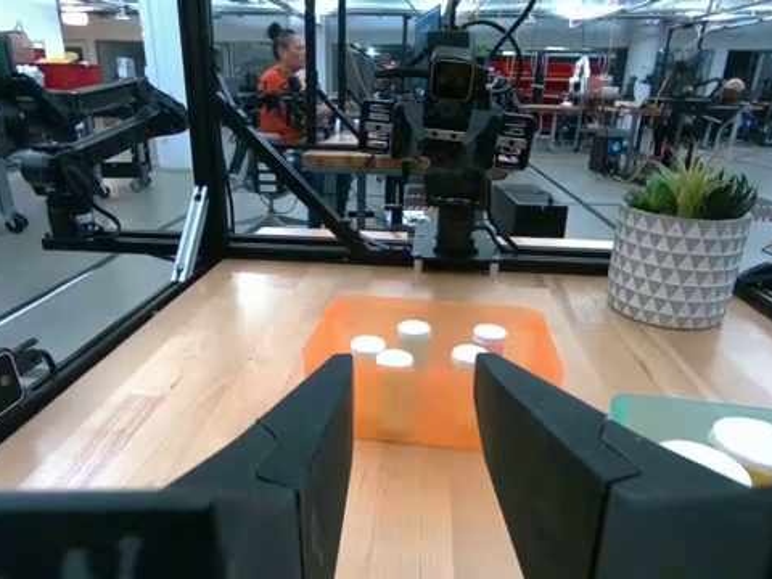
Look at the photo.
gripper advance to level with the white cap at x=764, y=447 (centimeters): 14
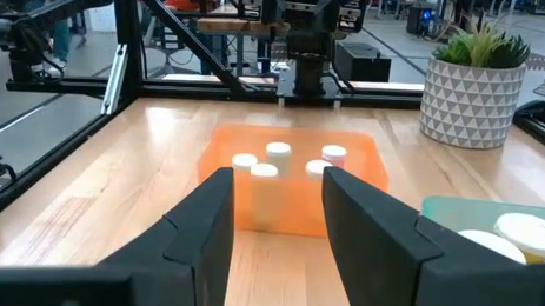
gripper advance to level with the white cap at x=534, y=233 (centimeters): 14
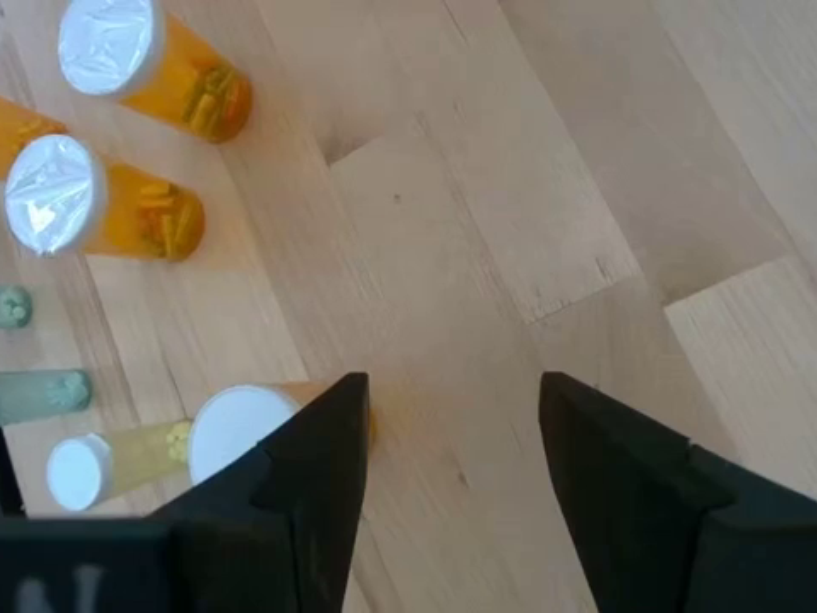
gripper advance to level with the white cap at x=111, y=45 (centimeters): 12
